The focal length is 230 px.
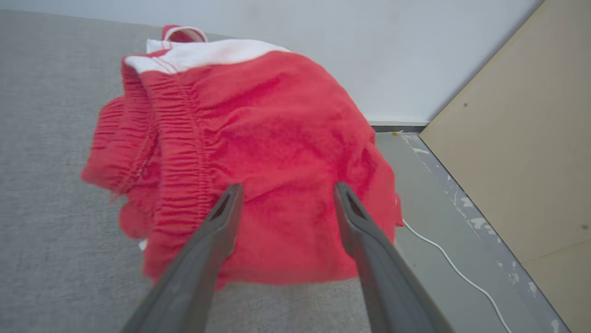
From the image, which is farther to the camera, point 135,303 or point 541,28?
point 541,28

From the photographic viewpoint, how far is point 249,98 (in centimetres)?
12.5

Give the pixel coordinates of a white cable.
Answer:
[453, 267]

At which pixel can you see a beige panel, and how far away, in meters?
(522, 153), 0.684 meters

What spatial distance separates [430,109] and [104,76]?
98.7 centimetres

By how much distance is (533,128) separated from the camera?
0.656m

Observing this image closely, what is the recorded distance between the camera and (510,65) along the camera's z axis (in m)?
0.688

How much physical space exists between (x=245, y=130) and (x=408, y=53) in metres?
0.708

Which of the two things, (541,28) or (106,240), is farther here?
(541,28)

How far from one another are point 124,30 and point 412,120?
0.916m

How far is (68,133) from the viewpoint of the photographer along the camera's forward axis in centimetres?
16.4

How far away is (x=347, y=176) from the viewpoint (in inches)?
5.20

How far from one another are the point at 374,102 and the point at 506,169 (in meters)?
0.487

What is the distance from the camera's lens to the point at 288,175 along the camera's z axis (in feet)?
0.393

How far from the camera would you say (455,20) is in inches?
23.27

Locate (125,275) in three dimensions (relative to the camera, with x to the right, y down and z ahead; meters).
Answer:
(-0.101, 0.053, 0.129)

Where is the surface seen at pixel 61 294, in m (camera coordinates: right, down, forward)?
(-0.126, 0.059, 0.114)

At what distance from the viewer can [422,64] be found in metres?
0.682

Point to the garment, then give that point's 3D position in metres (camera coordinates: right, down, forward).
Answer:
(258, 139), at (-0.020, -0.024, 0.119)

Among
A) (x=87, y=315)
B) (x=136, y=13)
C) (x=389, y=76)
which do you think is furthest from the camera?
(x=389, y=76)
